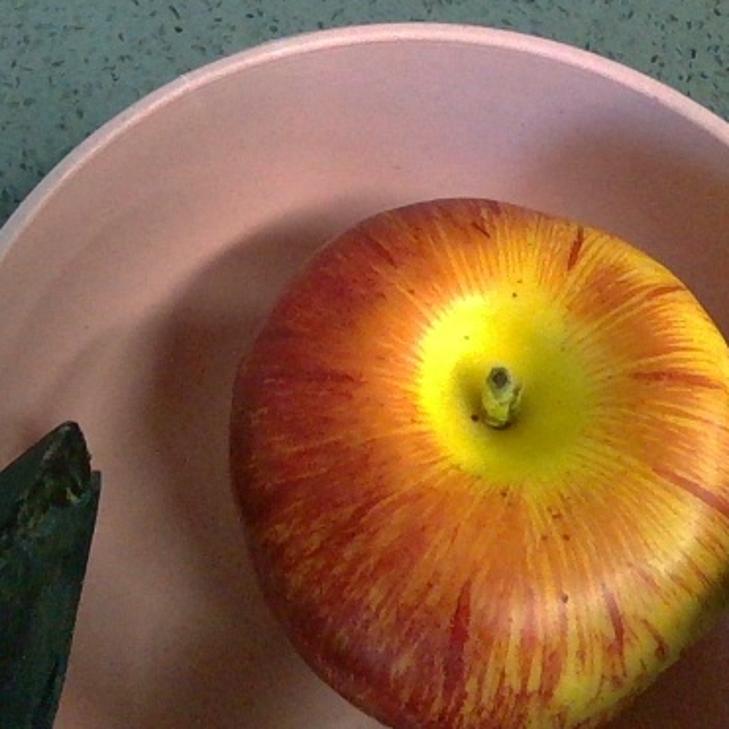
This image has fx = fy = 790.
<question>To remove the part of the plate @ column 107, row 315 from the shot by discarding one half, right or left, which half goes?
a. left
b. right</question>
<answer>a. left</answer>
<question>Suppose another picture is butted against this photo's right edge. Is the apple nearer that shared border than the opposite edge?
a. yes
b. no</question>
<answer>a. yes</answer>
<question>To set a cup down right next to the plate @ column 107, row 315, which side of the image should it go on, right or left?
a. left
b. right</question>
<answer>a. left</answer>
